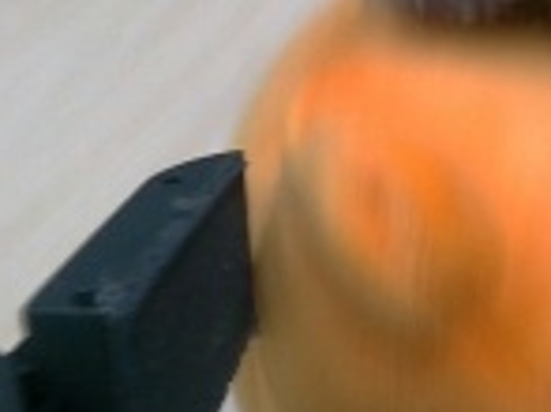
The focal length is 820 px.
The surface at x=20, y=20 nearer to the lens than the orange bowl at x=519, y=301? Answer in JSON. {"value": false}
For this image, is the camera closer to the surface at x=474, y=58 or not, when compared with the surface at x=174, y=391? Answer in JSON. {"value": false}
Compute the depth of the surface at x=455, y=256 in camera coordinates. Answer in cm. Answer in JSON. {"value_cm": 9.5}
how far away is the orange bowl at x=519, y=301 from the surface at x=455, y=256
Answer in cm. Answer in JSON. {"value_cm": 0.9}
